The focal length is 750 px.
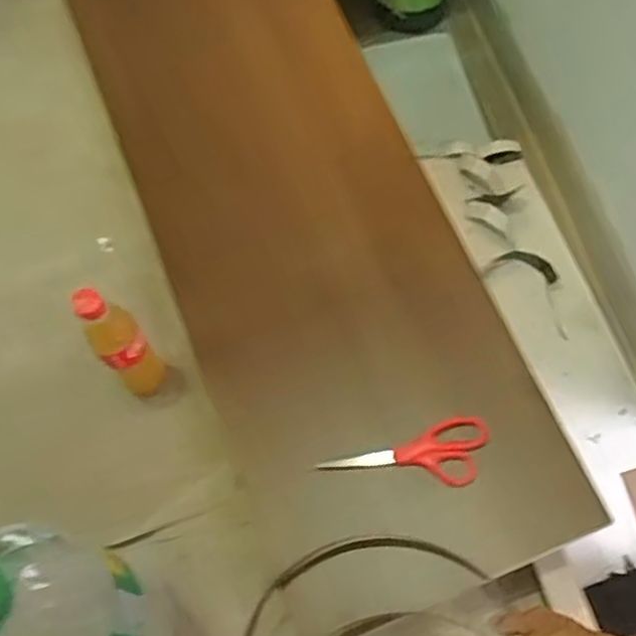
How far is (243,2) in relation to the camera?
1207 mm

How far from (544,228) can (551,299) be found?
0.137 meters

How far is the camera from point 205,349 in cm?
96.2

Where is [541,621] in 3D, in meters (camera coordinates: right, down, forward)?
(0.183, 0.247, 0.564)

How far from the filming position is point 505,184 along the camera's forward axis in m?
1.436

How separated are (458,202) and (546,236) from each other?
180 mm

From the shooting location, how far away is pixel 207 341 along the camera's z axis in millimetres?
969

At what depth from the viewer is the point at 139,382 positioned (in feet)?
3.024

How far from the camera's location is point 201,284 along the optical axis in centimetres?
102.0

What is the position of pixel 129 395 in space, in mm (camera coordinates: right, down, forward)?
(-230, 103, 961)

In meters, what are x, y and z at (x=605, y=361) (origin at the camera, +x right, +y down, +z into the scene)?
(0.500, 0.076, 1.259)

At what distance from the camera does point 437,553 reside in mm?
723

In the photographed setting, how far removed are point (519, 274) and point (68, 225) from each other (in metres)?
0.753

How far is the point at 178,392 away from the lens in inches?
36.44

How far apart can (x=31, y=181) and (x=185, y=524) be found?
0.492 metres

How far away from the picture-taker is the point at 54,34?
1.231m

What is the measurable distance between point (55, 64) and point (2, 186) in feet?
0.850

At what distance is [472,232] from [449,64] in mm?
412
